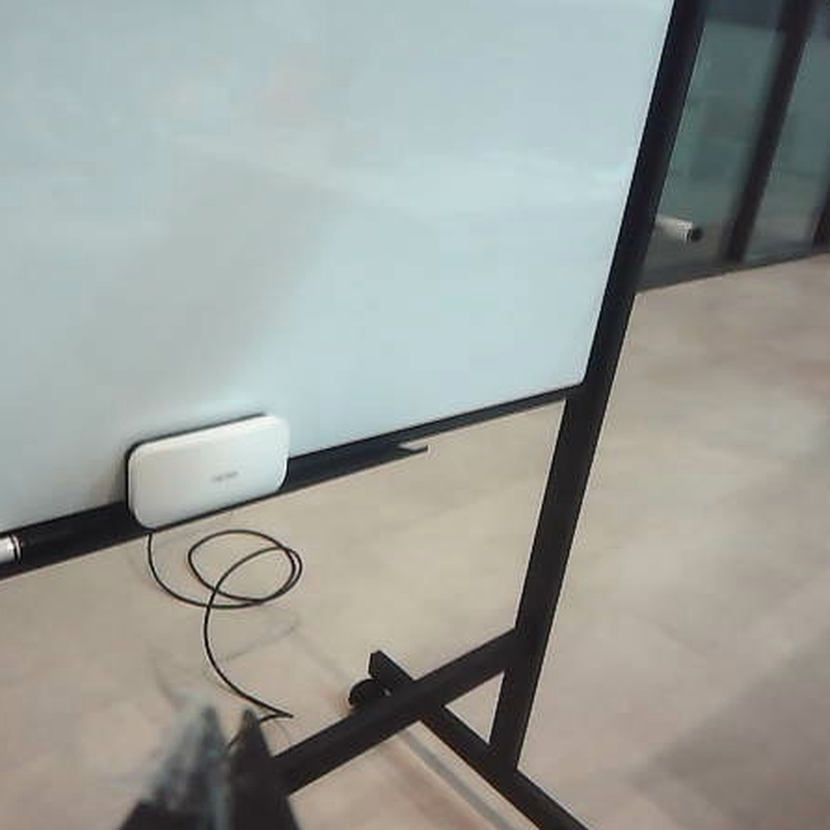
[request] left or right for the whiteboard at (43,213)
[reply] That's left.
